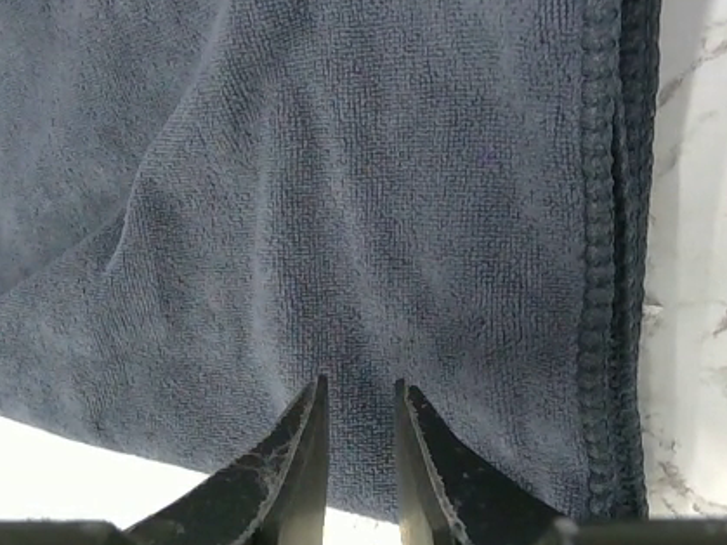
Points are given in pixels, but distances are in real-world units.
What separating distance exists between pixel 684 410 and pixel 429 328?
57 mm

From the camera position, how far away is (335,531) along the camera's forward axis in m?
0.211

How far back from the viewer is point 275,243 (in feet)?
0.548

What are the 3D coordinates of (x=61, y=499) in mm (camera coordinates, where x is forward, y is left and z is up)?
(305, 138, -104)

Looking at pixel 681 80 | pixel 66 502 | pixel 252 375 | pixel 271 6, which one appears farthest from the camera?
pixel 66 502

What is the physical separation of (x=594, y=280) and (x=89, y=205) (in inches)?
6.14

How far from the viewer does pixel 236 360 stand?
0.189 metres

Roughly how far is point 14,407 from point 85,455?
0.177ft

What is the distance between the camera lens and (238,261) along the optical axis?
17.9cm

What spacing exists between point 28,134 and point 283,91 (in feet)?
0.361

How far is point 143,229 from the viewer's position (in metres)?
0.187

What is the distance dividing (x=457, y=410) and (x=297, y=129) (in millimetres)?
75

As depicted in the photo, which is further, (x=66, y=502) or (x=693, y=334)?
(x=66, y=502)

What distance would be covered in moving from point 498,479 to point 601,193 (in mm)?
63

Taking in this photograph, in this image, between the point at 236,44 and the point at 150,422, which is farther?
the point at 150,422

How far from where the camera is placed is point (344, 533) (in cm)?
20.9

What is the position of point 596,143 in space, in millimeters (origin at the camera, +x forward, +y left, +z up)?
(127, -43, 24)

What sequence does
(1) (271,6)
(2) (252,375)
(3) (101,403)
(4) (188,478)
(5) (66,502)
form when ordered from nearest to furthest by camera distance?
(1) (271,6), (2) (252,375), (3) (101,403), (4) (188,478), (5) (66,502)

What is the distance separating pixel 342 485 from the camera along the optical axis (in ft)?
0.579

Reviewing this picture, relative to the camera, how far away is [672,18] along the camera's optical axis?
0.413ft

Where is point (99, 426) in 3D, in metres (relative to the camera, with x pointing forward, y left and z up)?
(0.218, 0.086, -0.050)

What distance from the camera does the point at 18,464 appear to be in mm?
319

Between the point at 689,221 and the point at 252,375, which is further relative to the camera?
the point at 252,375
